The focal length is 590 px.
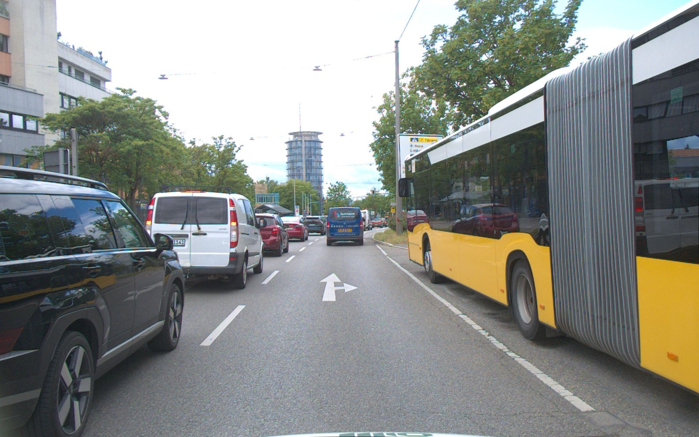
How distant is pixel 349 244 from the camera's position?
97.0 feet

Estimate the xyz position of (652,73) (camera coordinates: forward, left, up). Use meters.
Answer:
(4.44, -2.25, 1.02)

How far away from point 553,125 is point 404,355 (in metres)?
2.82

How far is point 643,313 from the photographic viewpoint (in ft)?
15.5

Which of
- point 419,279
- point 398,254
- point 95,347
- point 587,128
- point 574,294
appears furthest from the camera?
point 398,254

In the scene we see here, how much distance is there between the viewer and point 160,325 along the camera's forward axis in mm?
5765

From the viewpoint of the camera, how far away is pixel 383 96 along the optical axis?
38259 millimetres

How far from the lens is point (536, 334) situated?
7037mm

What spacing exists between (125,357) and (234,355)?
1906 millimetres

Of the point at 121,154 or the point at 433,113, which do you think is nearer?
the point at 433,113

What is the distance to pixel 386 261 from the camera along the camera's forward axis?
63.9 ft

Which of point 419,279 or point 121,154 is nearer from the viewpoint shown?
point 419,279

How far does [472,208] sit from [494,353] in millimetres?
3355

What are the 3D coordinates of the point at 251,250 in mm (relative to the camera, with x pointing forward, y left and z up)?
(12436, 2207, -715)

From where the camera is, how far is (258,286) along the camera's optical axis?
12748mm

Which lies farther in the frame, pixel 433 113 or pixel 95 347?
pixel 433 113

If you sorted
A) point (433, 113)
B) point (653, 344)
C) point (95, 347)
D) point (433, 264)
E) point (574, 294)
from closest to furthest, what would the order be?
point (95, 347), point (653, 344), point (574, 294), point (433, 264), point (433, 113)

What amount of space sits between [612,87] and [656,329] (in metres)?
1.95

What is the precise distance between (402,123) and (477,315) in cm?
2651

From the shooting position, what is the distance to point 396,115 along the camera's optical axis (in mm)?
34286

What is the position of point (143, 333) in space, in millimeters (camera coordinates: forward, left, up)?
(5328, 1914, -1023)

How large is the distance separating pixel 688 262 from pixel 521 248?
123 inches

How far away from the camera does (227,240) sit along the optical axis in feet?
36.3
